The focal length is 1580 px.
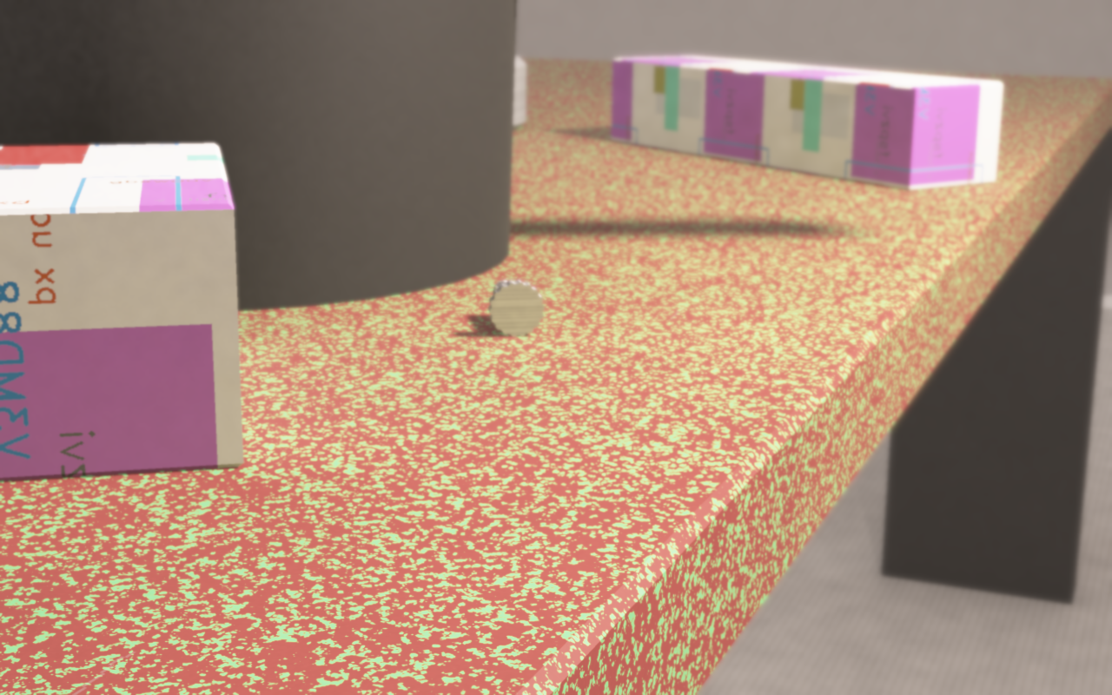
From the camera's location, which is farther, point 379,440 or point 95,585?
point 379,440

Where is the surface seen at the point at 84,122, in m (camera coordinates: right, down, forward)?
(-0.104, -0.050, 0.350)

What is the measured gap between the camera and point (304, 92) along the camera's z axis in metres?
0.357

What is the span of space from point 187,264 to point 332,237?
12.7cm

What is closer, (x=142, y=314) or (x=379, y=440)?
(x=142, y=314)

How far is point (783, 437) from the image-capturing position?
27.6 centimetres

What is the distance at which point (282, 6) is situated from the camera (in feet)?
1.149

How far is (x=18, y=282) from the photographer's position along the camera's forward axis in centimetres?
23.7

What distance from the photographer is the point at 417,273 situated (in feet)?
1.267

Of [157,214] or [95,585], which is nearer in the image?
[95,585]

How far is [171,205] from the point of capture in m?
0.240

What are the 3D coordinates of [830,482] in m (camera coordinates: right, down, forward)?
(0.055, 0.027, 0.316)

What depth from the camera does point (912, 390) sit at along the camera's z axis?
40.1 centimetres

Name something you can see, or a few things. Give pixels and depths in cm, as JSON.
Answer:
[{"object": "box", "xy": [812, 119], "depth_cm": 60.9}]

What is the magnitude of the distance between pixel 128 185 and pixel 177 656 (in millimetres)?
103

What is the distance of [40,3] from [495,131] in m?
0.118

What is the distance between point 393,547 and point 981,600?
2.362m

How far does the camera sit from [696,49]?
3.991 metres
